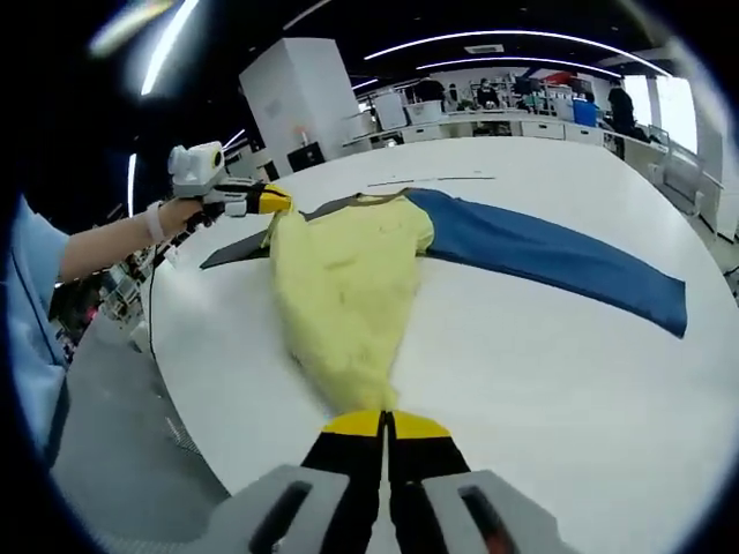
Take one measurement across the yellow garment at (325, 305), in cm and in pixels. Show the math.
Actual span ≈ 10.7 cm
Edge pixels: (279, 307), (410, 302)
Span in the image = √((410 - 279)² + (307 - 302)²) = 131 px
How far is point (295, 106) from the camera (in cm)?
210.8
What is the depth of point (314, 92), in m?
2.05
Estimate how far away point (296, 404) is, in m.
0.16
